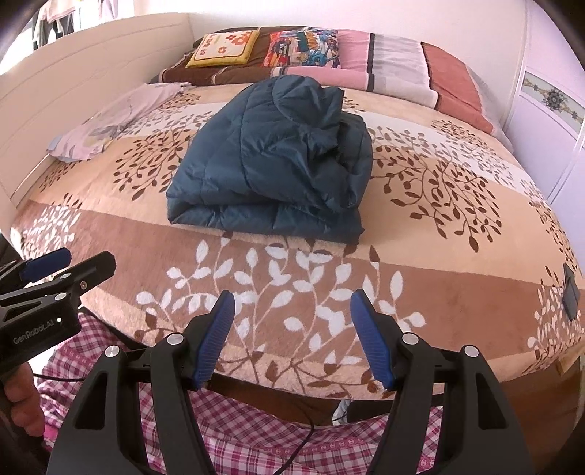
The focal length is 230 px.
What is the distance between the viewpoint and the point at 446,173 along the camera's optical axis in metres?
0.41

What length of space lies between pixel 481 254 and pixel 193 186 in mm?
445

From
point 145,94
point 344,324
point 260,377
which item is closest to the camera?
point 260,377

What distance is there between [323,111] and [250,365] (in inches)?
13.76

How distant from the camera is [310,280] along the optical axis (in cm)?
26.4

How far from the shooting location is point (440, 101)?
72.5 cm

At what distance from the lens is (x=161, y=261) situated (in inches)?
10.97

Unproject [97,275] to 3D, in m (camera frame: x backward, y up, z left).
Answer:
(-0.105, -0.023, 0.125)

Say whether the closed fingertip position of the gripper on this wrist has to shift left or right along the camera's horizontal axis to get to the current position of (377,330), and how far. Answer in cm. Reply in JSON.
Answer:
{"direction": "right", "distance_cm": 3.4}

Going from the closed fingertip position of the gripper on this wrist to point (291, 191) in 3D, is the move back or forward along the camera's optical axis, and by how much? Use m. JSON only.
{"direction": "forward", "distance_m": 0.107}

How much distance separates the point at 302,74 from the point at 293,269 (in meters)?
0.93

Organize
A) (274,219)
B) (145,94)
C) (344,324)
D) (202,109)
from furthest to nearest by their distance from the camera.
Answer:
(145,94)
(202,109)
(274,219)
(344,324)

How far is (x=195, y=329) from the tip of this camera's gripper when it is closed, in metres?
0.06

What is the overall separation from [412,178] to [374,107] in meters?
0.42

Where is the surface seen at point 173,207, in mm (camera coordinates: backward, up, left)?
(-274, 43, 157)

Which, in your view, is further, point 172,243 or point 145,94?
point 145,94

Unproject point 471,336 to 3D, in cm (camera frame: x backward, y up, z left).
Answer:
(-20.7, -12.9, -24.1)

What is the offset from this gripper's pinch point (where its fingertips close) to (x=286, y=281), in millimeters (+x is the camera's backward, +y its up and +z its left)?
(-135, -13, 6)

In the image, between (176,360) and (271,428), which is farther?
(271,428)

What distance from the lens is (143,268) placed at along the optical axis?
27.1cm

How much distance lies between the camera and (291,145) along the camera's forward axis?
0.24 m

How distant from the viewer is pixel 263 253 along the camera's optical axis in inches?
11.22

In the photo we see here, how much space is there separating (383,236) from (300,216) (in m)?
0.12

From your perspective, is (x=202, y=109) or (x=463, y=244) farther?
(x=202, y=109)

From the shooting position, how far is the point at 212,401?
24.5 cm

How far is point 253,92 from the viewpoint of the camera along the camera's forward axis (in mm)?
321

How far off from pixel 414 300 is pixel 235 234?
25.1 centimetres
